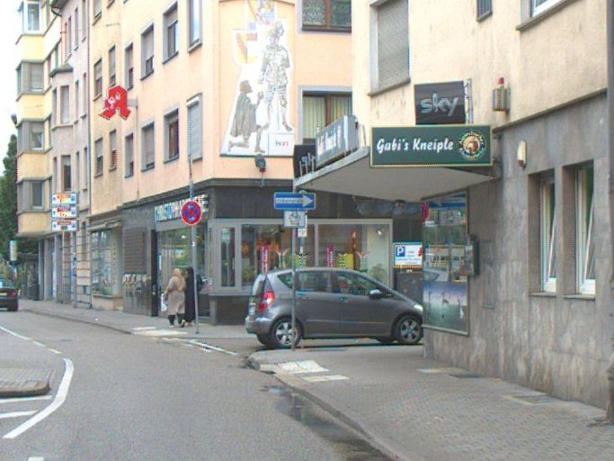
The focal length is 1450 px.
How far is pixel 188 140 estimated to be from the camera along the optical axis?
43.1m

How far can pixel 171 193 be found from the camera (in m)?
45.9

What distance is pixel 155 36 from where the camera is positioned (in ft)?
158

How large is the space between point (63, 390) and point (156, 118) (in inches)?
1177

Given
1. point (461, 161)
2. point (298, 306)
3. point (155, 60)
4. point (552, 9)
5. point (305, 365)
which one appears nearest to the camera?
point (552, 9)

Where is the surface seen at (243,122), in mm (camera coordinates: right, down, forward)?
(-1752, -2839, 39989)

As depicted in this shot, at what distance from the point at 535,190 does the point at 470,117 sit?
280cm

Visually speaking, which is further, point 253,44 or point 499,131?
point 253,44

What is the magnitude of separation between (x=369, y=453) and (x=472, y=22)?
8.91 m

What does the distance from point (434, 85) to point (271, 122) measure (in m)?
18.8

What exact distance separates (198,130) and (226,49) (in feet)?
9.34

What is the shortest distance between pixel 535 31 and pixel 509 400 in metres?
4.20

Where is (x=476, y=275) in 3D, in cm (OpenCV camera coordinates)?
(235, 59, 2016)

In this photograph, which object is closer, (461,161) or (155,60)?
(461,161)

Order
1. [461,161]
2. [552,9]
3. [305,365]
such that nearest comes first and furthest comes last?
[552,9]
[461,161]
[305,365]

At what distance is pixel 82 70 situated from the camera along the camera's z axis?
6653 cm

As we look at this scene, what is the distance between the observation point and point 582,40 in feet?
51.0

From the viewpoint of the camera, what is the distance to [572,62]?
15943mm

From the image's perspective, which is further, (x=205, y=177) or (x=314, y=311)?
(x=205, y=177)

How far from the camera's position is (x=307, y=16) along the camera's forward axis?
41.1 metres

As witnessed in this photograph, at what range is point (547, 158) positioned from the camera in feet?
56.4

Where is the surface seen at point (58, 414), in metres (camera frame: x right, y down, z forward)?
(-2.72, 1.92, 15.76)

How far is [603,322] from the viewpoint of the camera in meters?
15.2
